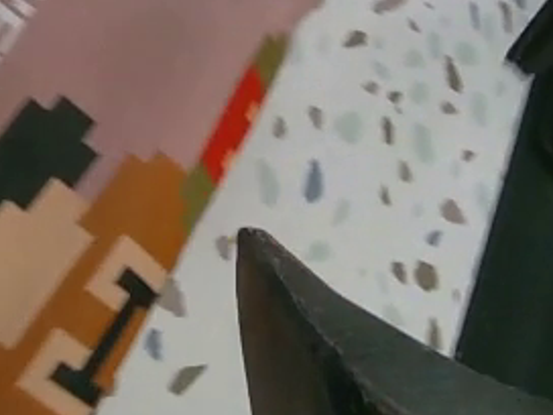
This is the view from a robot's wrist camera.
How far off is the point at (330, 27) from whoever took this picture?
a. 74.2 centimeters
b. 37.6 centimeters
b
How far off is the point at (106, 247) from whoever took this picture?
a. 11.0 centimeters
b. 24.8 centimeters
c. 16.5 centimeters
b
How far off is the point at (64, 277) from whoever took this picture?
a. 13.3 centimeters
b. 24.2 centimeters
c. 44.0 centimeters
b
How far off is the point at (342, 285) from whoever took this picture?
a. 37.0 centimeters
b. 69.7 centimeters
a
